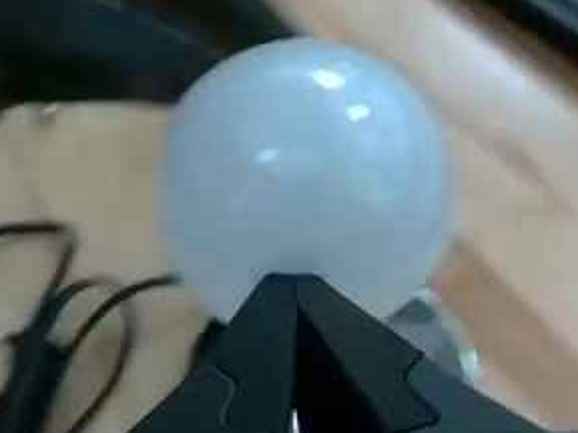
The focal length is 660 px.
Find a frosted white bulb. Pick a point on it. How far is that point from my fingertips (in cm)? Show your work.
Where the fingertips would meet: at (310, 306), depth ≈ 10.9 cm
Frosted white bulb: at (304, 183), depth ≈ 10.9 cm
Ahead = object depth - fingertip depth = 10.9 - 10.9 = 0.0 cm
Right of the fingertips ≈ -0.1 cm
Down from the fingertips ≈ -2.0 cm
Total distance = √(ahead² + right² + down²) = √(0.0² + (-0.1)² + (-2.0)²) = 2.0 cm
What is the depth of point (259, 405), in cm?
6.4
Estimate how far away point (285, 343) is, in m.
0.080
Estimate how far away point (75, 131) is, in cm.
31.9
